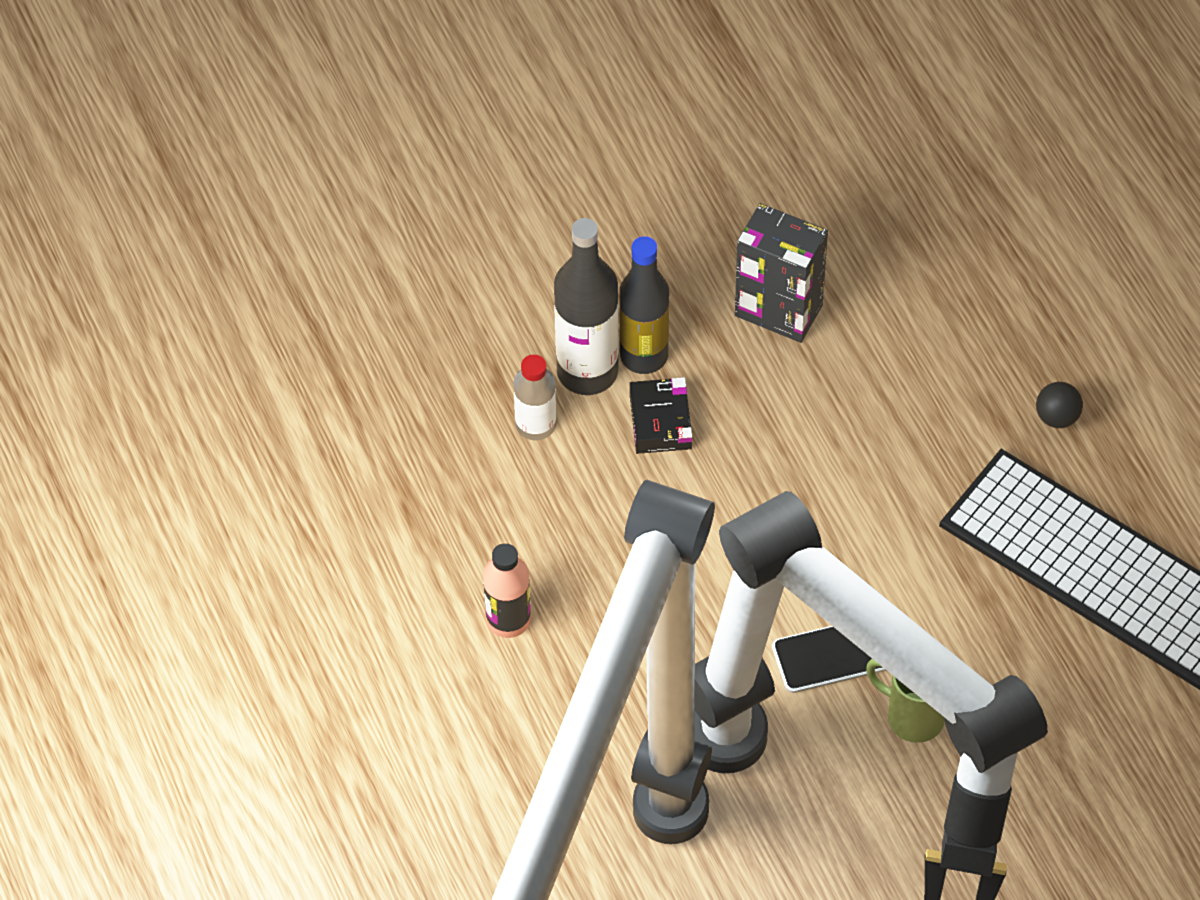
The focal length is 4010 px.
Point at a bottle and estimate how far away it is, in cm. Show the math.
Location: (586, 316)
Opposite edges: (555, 306), (617, 306)
Size in pixels = 617 - 555 = 62 px
Actual size ≈ 7.4 cm
Distance from the camera = focal length × actual size / size in pixels = 4010 × 7.4 / 62 = 478.6 cm
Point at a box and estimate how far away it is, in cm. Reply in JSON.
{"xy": [780, 272], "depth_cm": 482.4}
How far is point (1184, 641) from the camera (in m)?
4.687
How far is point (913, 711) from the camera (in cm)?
457.6
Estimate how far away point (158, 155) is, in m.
5.087
